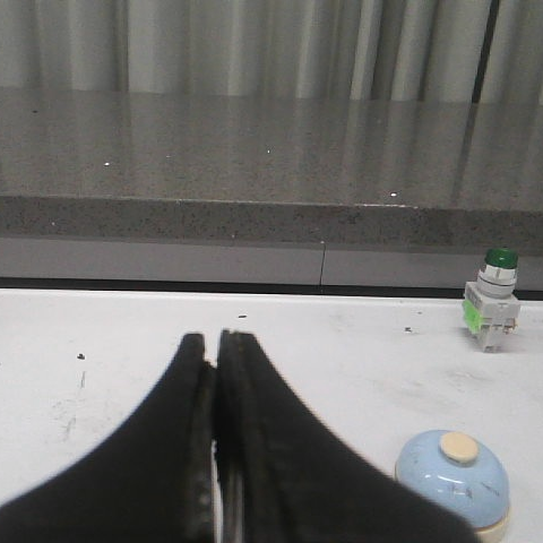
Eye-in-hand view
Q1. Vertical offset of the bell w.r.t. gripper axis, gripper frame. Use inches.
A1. Down 5.6 in.

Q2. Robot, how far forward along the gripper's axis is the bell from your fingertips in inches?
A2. Approx. 5.1 in.

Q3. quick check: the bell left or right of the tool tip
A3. Right.

